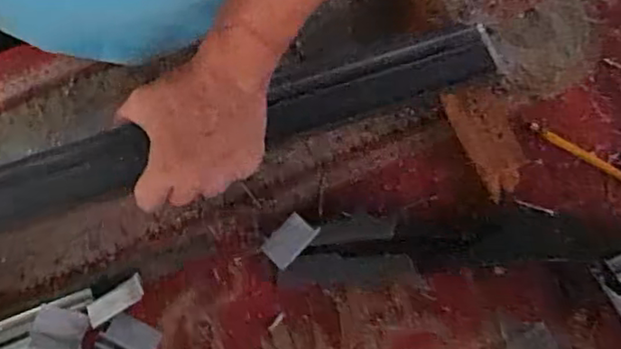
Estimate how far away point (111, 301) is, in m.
0.477
